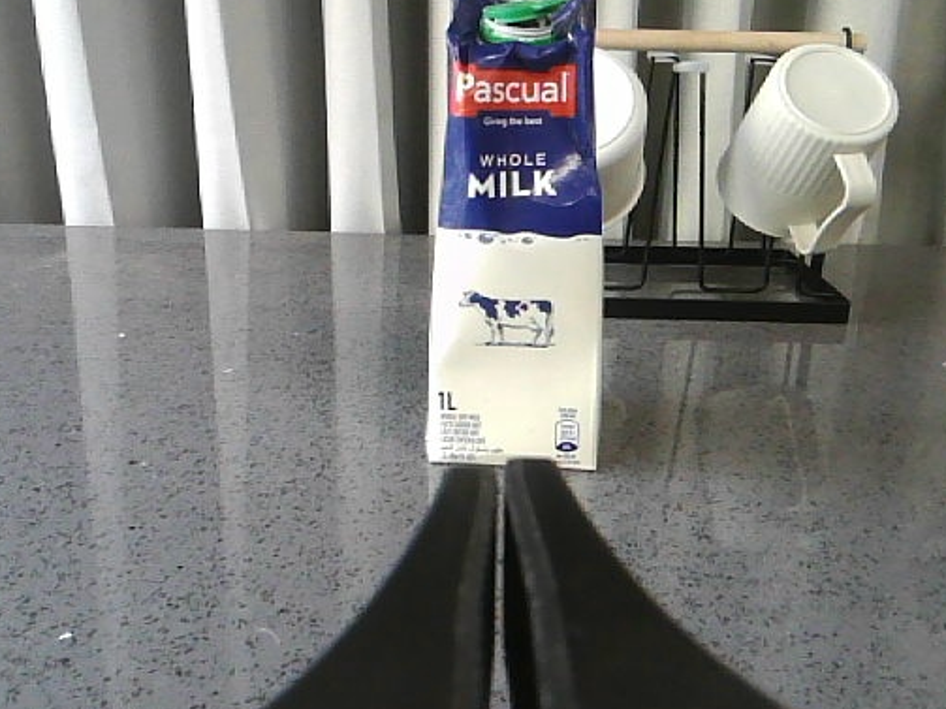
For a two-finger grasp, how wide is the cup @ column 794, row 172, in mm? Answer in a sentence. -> The estimated width of the cup @ column 794, row 172 is 84 mm.
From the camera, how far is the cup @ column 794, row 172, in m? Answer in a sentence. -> Relative to the camera, the cup @ column 794, row 172 sits at a depth of 0.546 m.
